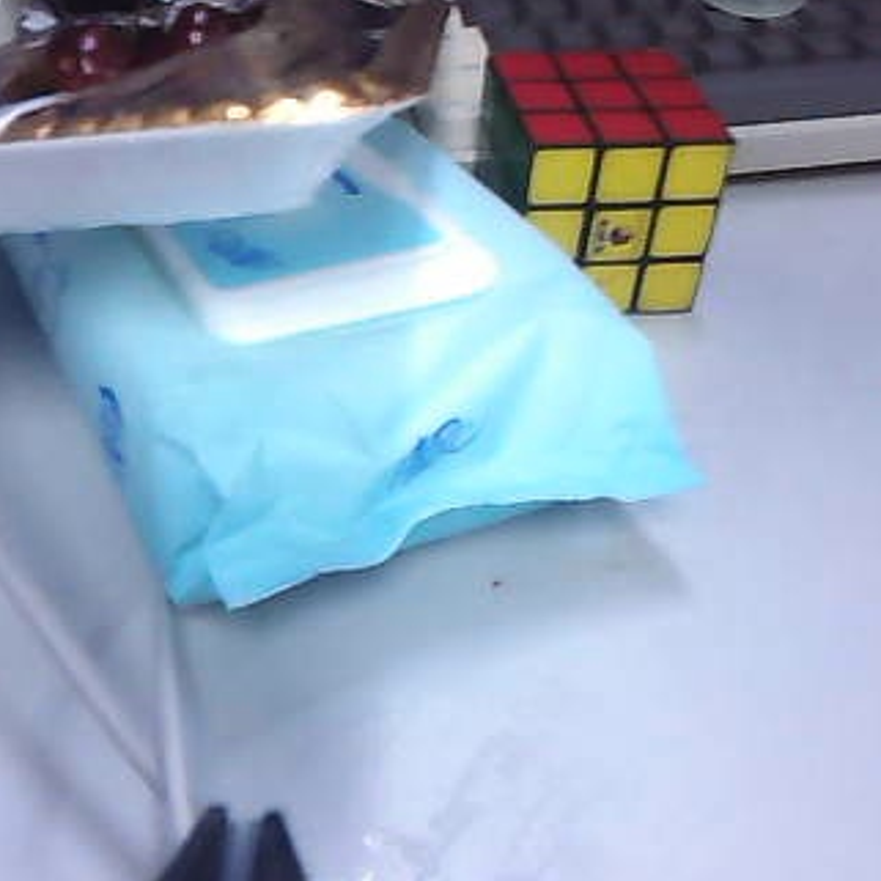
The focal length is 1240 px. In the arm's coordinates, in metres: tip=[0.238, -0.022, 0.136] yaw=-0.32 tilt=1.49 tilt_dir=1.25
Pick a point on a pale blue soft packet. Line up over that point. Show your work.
Pale blue soft packet: at (281, 462)
Going straight down, the gripper lands: below the picture
Offset right in the picture ≈ -0.008 m
Offset up in the picture ≈ 0.125 m
Picture right, in the arm's axes = (cos(yaw), sin(yaw)) = (cos(-0.32), sin(-0.32)) = (0.949, -0.315)
Picture up, in the arm's axes = (-sin(yaw), cos(yaw)) = (0.315, 0.949)
Move = offset right × picture right + offset up × picture up = -0.008 × (0.949, -0.315) + 0.125 × (0.315, 0.949) = (0.032, 0.121) m
Goal = tip + move = (0.238, -0.022) + (0.032, 0.121) = (0.270, 0.099) m
Distance to move = √(0.032² + 0.121²) = 0.125 m
Lined up to begin with (within 0.02 m)? 0.125 ≥ 0.02, so no
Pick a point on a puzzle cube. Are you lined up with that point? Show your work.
Puzzle cube: at (610, 146)
Going straight down, the gripper lands: below the picture
Offset right in the picture ≈ 0.071 m
Offset up in the picture ≈ 0.238 m
Picture right, in the arm's axes = (cos(yaw), sin(yaw)) = (cos(-0.32), sin(-0.32)) = (0.949, -0.315)
Picture up, in the arm's axes = (-sin(yaw), cos(yaw)) = (0.315, 0.949)
Move = offset right × picture right + offset up × picture up = 0.071 × (0.949, -0.315) + 0.238 × (0.315, 0.949) = (0.142, 0.203) m
Goal = tip + move = (0.238, -0.022) + (0.142, 0.203) = (0.380, 0.181) m
Distance to move = √(0.142² + 0.203²) = 0.248 m
Lined up (within 0.02 m)? 0.248 ≥ 0.02, so no
